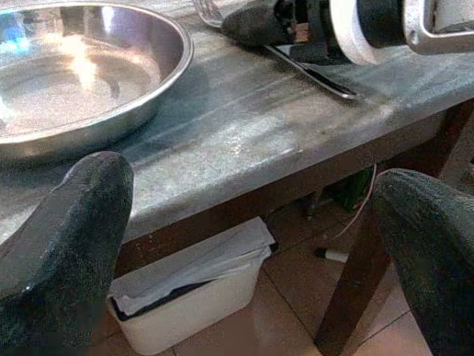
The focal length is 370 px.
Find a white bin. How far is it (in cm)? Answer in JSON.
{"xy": [197, 298], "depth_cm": 71.9}
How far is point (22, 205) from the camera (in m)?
0.159
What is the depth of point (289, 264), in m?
0.968
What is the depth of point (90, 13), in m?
0.248
